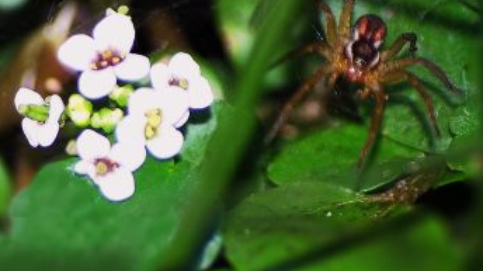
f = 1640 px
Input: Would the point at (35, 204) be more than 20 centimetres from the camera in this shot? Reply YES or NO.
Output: NO
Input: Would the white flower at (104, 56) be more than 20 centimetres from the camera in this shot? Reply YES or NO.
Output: NO
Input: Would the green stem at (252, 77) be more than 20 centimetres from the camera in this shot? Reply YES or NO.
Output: NO
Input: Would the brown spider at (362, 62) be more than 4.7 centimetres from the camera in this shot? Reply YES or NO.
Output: YES
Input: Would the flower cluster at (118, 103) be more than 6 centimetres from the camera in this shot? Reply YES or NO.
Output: YES
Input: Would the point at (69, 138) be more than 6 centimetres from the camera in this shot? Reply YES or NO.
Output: YES
